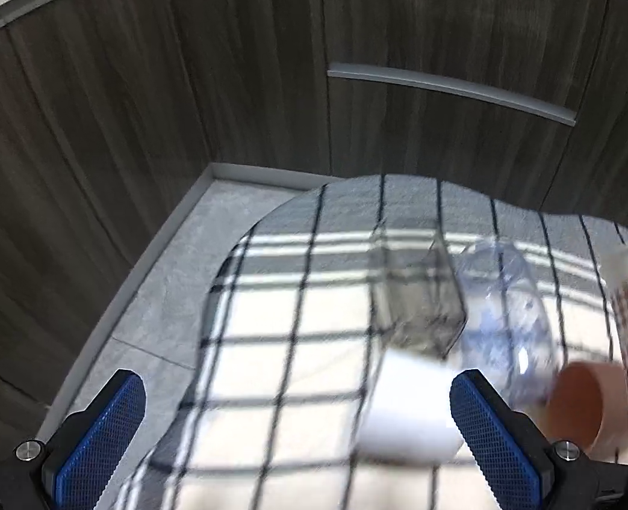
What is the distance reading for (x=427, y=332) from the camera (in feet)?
0.755

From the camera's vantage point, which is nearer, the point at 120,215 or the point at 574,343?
the point at 574,343

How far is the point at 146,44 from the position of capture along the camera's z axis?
68.4 cm

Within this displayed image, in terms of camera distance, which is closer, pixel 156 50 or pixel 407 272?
pixel 407 272

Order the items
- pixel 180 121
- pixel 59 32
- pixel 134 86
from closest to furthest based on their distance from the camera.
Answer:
pixel 59 32, pixel 134 86, pixel 180 121

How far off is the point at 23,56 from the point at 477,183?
1023 mm

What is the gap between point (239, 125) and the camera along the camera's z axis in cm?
96.8

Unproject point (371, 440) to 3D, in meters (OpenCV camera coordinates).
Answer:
(0.034, 0.105, 0.190)

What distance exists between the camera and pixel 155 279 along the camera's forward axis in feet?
3.077

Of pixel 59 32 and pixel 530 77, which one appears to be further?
pixel 530 77

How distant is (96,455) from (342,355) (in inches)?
8.75

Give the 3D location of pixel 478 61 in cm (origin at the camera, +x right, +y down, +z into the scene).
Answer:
(34.8, -40.7, 64.6)

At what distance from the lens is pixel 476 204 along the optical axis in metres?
0.377

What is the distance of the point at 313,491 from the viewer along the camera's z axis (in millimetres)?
209

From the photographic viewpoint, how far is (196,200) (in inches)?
42.49

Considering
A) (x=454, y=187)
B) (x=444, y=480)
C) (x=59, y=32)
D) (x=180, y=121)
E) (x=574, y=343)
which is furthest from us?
(x=180, y=121)

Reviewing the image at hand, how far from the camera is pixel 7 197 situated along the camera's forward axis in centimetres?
45.9

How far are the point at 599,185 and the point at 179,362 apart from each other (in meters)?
1.124

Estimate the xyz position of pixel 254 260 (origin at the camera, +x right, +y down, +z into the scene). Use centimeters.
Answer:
(-5.5, 0.5, 34.0)

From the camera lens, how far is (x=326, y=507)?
0.202 meters

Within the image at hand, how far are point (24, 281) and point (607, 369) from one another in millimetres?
804

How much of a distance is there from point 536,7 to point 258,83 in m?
0.673

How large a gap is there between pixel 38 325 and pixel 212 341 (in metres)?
0.538
